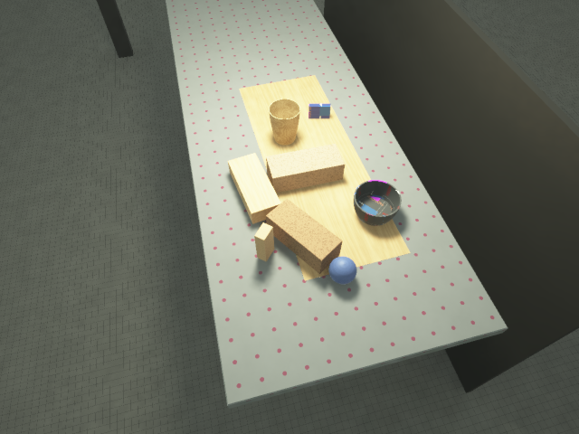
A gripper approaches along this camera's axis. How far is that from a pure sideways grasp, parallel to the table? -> around 55°
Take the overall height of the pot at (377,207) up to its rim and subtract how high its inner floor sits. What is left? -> around 4.8 cm
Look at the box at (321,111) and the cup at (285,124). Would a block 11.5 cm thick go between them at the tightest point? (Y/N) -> N
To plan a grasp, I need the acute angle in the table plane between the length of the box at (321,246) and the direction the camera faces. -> around 46°
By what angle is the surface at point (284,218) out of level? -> around 0°
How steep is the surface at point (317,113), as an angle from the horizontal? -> around 90°
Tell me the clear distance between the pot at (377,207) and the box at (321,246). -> around 9.3 cm
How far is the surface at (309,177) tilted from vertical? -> around 0°
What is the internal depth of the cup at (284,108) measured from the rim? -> around 9.2 cm
